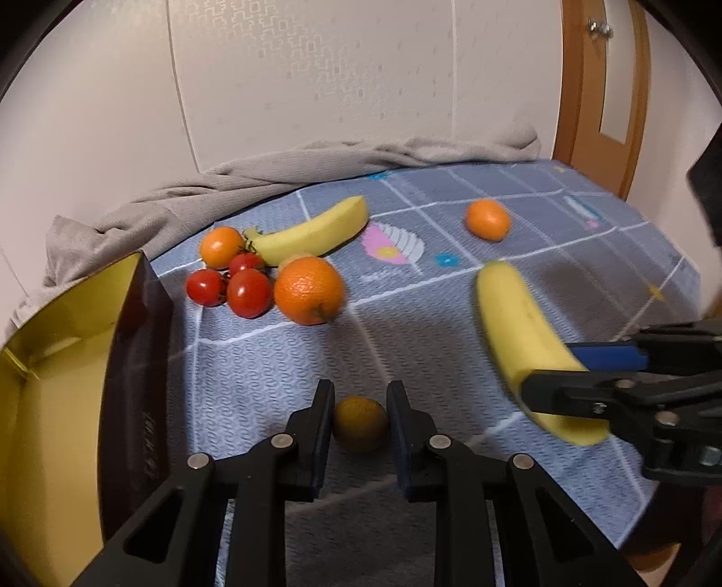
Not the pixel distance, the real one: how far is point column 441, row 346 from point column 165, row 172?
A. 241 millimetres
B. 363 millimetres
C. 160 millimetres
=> B.
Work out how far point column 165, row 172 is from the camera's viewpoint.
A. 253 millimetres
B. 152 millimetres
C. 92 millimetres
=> A.
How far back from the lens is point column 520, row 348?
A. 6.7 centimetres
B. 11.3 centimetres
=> B.
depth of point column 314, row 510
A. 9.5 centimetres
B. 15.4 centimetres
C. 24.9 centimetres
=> A.
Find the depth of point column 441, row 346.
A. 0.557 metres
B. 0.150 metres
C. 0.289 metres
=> B.
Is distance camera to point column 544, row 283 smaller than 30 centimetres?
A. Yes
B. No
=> A.
